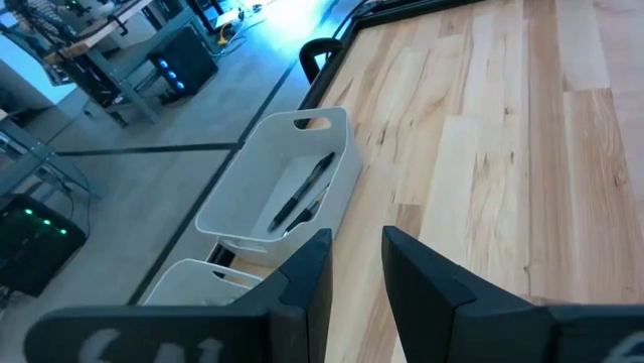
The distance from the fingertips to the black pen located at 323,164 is 0.35 meters.
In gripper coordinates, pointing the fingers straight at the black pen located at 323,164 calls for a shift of 0.01 meters left and 0.08 meters down.
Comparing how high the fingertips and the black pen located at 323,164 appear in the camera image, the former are lower.
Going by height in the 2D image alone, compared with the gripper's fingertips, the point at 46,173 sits higher.
